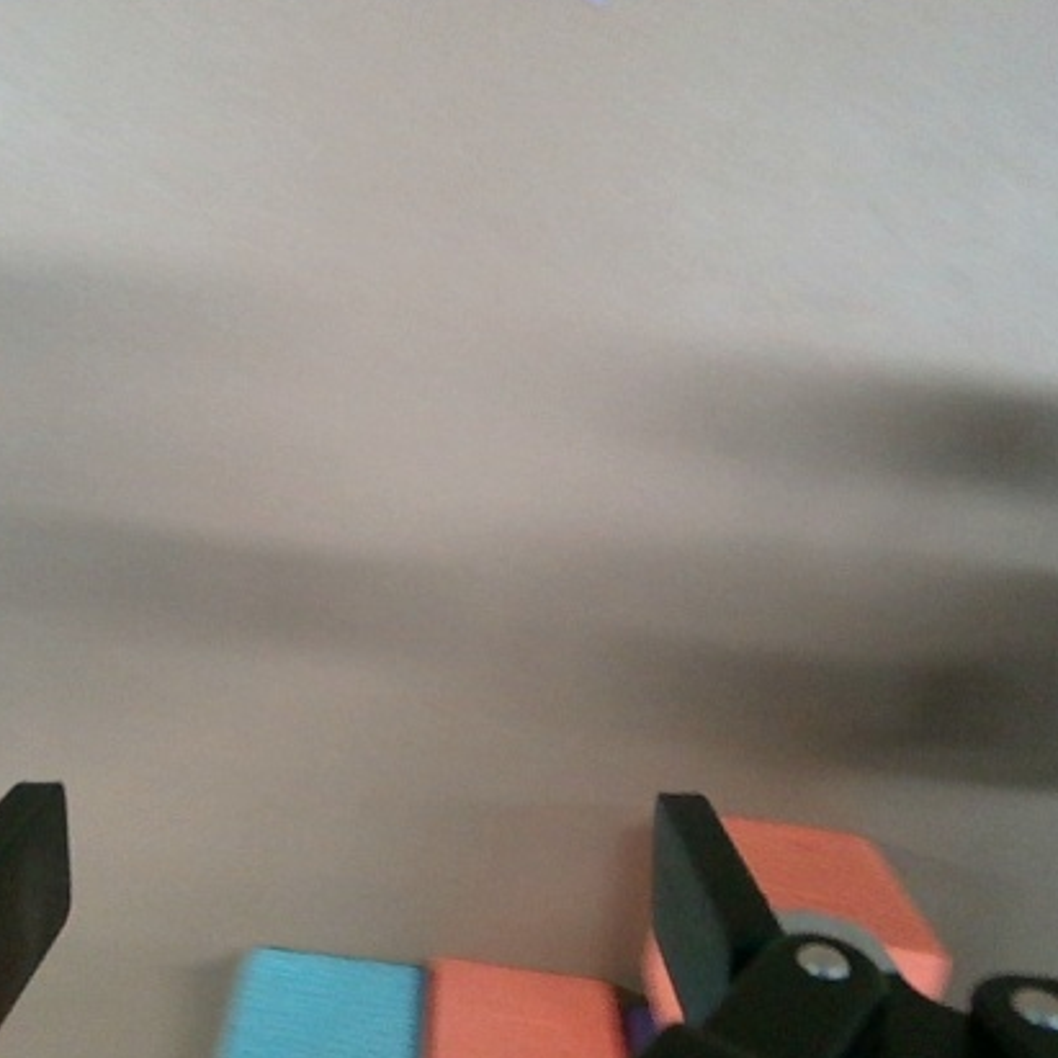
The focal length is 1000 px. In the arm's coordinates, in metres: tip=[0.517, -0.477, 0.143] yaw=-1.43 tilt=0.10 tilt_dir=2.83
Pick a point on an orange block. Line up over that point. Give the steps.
Orange block: at (500, 1020)
Spot straight below the gripper: (413, 580)
Gap right in the picture ≈ 0.025 m
Gap up in the picture ≈ -0.141 m
Picture right, in the arm's axes = (cos(yaw), sin(yaw)) = (cos(-1.43), sin(-1.43)) = (0.140, -0.990)
Picture up, in the arm's axes = (-sin(yaw), cos(yaw)) = (0.990, 0.140)
Move = gap right × picture right + gap up × picture up = 0.025 × (0.140, -0.990) + (-0.141) × (0.990, 0.140) = (-0.136, -0.044) m
Target = tip + move = (0.517, -0.477) + (-0.136, -0.044) = (0.381, -0.521) m
Distance to move = √((-0.136)² + (-0.044)²) = 0.143 m
Already lined up (within 0.02 m)? 0.143 ≥ 0.02, so no
